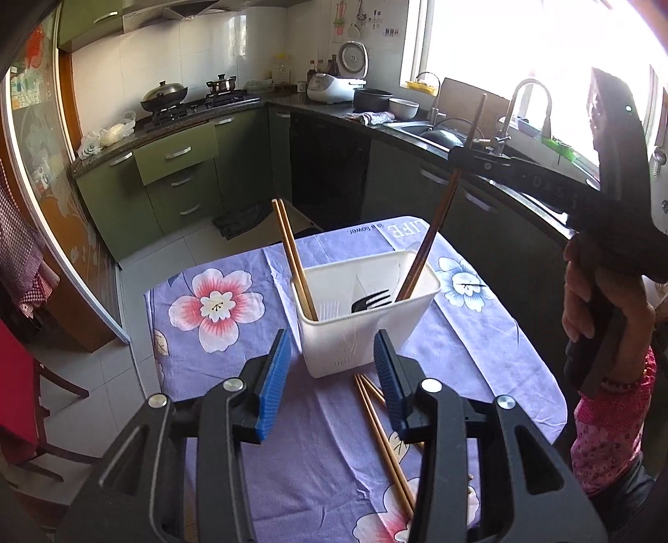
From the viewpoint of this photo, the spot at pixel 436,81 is 43.0 inches away.
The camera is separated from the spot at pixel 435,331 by 15.4 inches.
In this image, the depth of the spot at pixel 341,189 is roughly 49.0 inches.
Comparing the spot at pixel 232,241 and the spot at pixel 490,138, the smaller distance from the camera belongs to the spot at pixel 490,138.
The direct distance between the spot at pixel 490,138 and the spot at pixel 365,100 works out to 25.2 inches.
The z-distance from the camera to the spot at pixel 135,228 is 50.2 inches.
